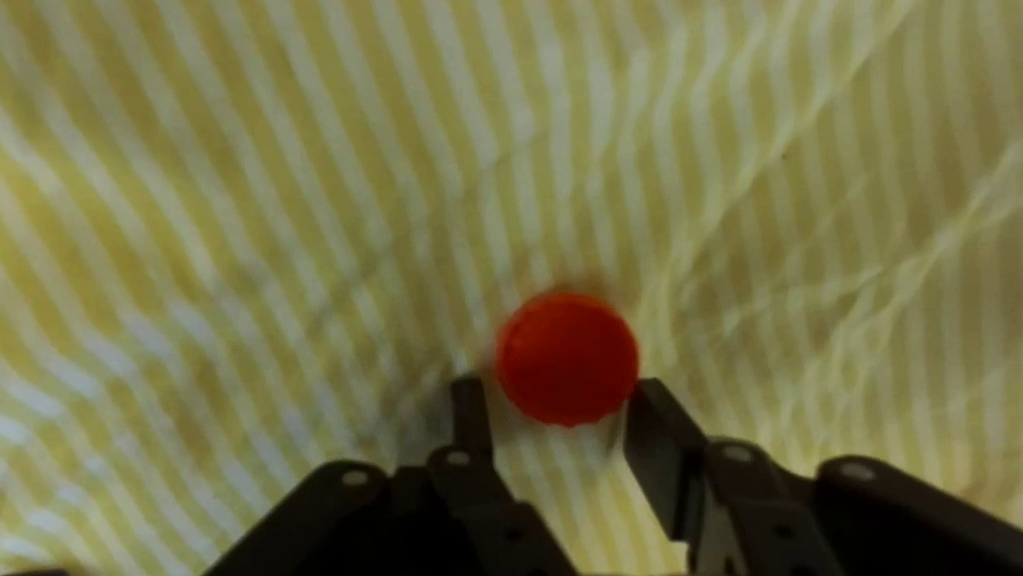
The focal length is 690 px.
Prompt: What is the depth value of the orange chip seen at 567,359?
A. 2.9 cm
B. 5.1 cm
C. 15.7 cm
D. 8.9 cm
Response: C

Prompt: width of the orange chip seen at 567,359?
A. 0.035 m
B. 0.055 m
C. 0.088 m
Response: A

